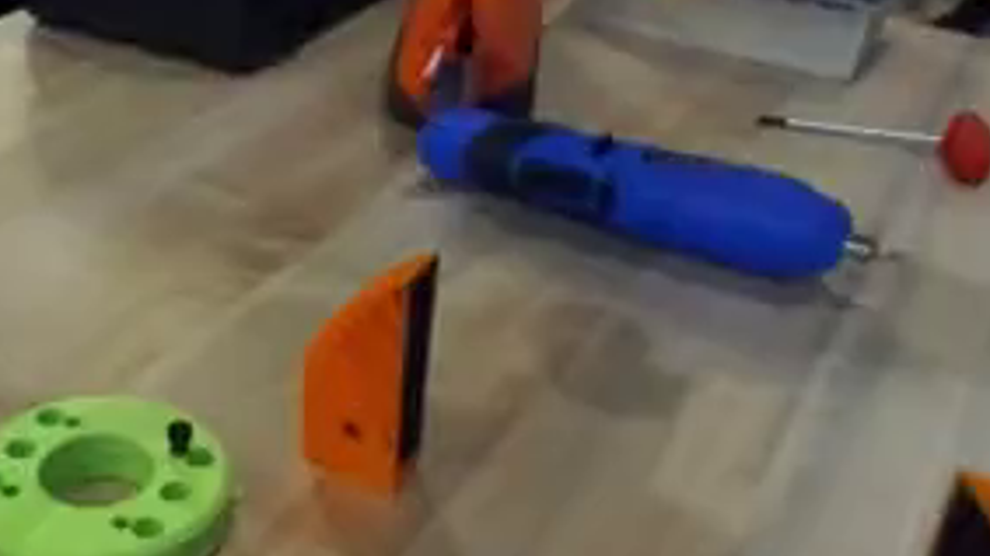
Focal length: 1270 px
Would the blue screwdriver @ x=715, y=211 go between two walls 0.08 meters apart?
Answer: Yes.
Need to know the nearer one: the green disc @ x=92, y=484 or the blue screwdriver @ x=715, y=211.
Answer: green disc
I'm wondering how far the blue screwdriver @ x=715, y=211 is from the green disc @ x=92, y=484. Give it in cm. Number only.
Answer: 30.4
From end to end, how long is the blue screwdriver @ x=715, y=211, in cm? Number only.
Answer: 22.5
